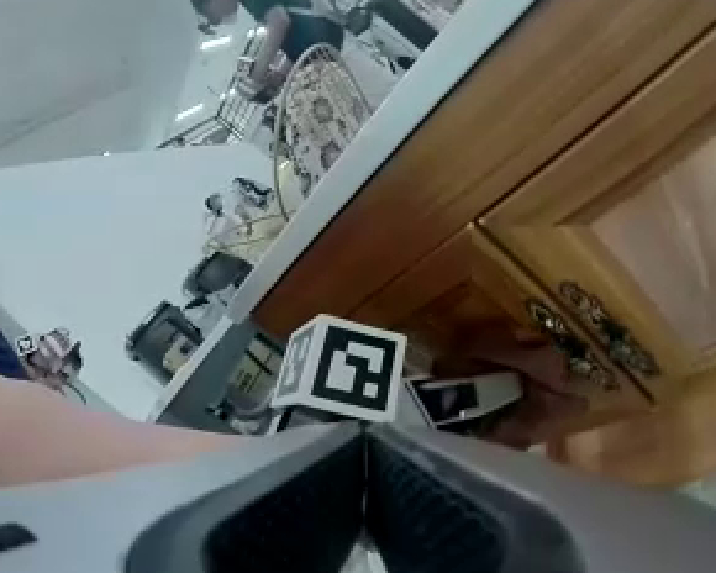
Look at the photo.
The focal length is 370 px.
From the viewpoint of this photo, point 129,398 is 285.3 cm away.
Seen from the camera, point 509,396 lies at a depth of 30.4 cm.
Comparing point 497,176 with point 502,334, the object at greater depth is point 502,334.
